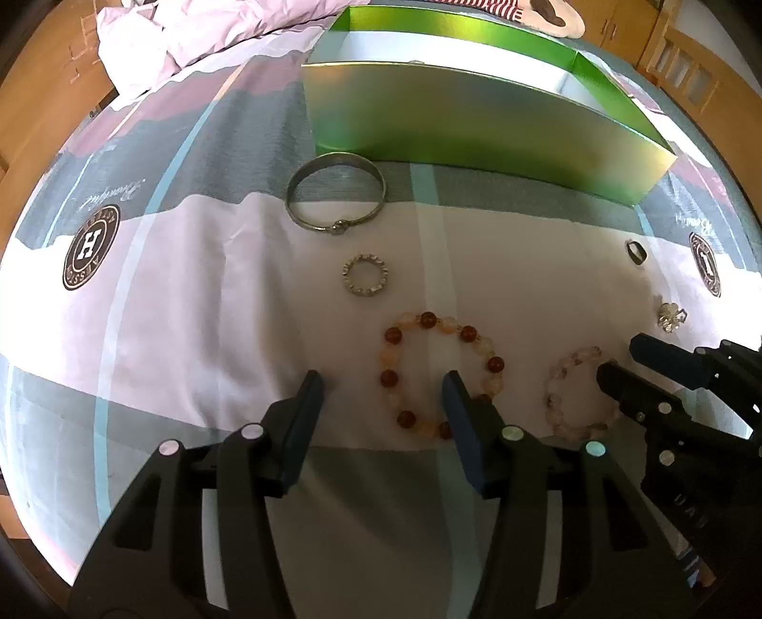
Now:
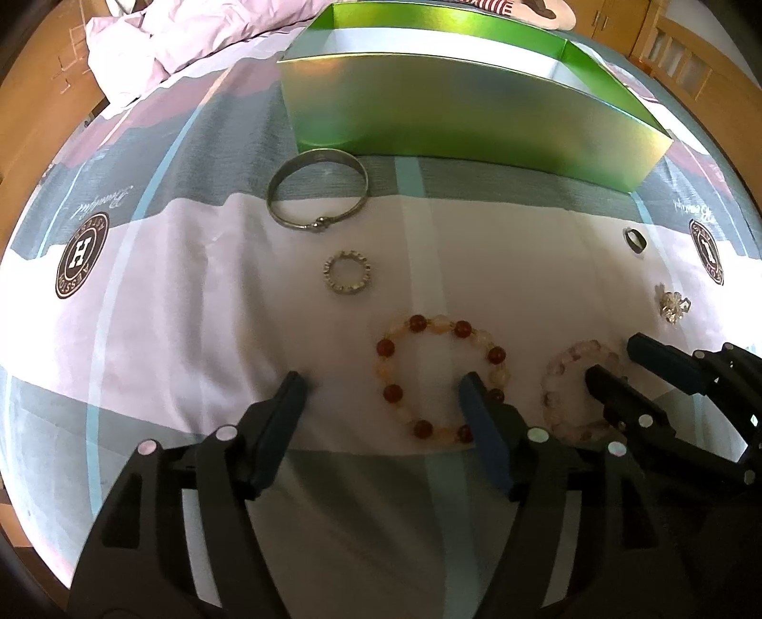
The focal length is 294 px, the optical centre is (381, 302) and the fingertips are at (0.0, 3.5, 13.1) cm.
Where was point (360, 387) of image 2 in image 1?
[377, 386]
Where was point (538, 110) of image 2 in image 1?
[546, 124]
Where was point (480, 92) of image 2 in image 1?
[490, 104]
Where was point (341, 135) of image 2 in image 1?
[358, 140]
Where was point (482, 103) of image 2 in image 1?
[492, 115]
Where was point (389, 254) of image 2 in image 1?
[405, 259]
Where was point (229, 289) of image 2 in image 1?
[249, 287]
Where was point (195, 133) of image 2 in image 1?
[210, 129]
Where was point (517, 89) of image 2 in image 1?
[525, 103]
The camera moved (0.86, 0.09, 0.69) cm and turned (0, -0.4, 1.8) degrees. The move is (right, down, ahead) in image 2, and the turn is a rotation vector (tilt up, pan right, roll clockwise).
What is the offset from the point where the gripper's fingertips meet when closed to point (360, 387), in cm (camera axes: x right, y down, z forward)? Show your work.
In image 1: (377, 386)
Lens distortion: small
Without the rotation = (377, 386) rotated by (0, 0.4, -1.8) degrees = (382, 386)
Disparity in x = 382 − 360 = 22 px
Pixels from centre = 382 − 381 = 1 px
Depth = (focal length × move right − pixels from centre × move ahead) ÷ disparity = (294 × 0.86 − 1 × 0.69) ÷ 22 = (252.84 − 0.69) ÷ 22 = 252.15 ÷ 22 = 11.5 cm
Right of the camera = (x − centre x) × depth ÷ focal length = (360 − 381) × 11.5 ÷ 294 = -0.8 cm
Down from the camera = (y − centre y) × depth ÷ focal length = (387 − 302) × 11.5 ÷ 294 = 3.3 cm
Offset = (right, down, depth) − fingertips = (-0.8, 3.3, 11.5) − (0.0, 3.5, 13.1) = (-0.8, -0.2, -1.6) cm
Between the fingers? yes
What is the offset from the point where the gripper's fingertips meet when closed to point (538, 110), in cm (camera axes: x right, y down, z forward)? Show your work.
In image 1: (546, 124)
Lens distortion: too large to triangulate
Depth by eye ≈ 12.6 cm
Right of the camera ≈ 9.2 cm
Down from the camera ≈ -11.3 cm
Offset = (right, down, depth) − fingertips = (9.2, -11.3, 12.6) − (0.0, 3.5, 13.1) = (9.2, -14.8, -0.5) cm
Between the fingers? no
